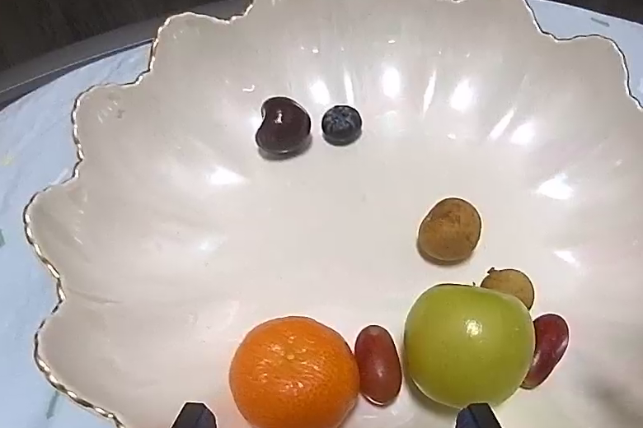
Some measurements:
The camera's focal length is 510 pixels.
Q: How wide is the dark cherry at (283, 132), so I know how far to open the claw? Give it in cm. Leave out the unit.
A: 2.6
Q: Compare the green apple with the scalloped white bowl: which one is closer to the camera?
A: green apple
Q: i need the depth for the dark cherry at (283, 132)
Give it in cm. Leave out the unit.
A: 24.5
